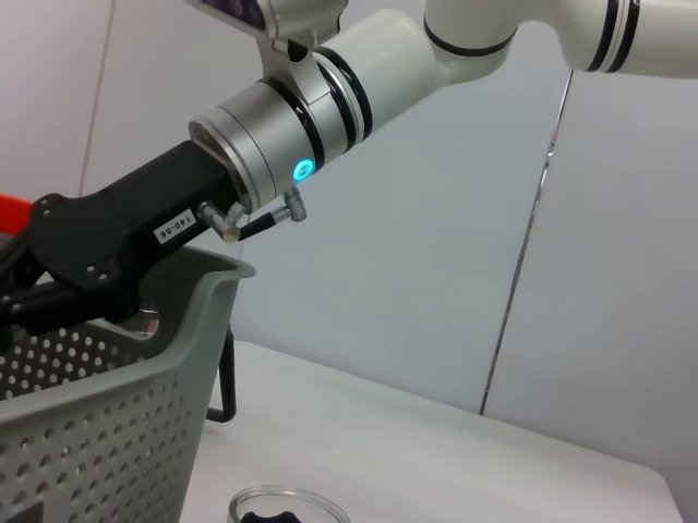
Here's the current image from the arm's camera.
Q: Camera distance of the surface at 284,427? I need it in inches. Number only.
A: 25.4
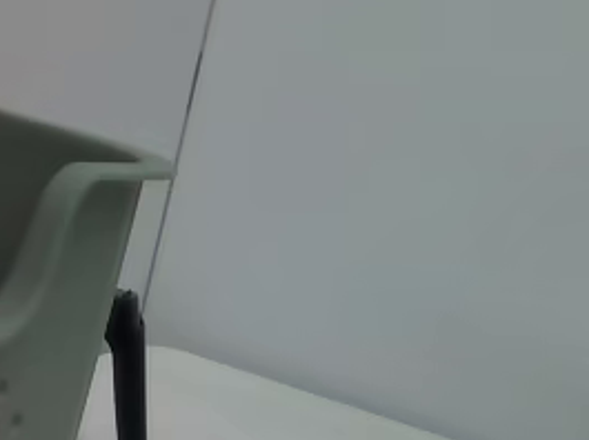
Q: Camera distance of the surface at 238,418? I need it in inches. Number only.
A: 31.8
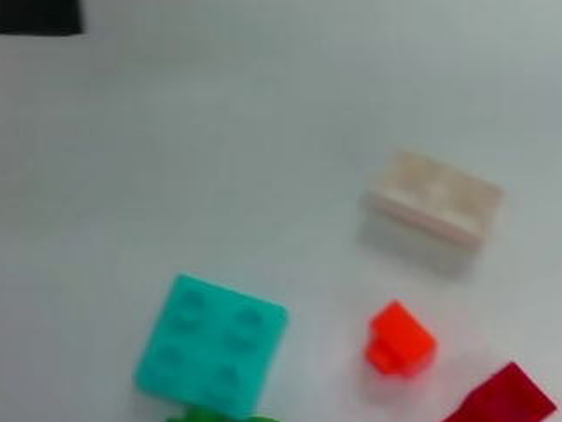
Q: Camera distance of the surface at 224,147? I need it in inches. Number only.
A: 11.7
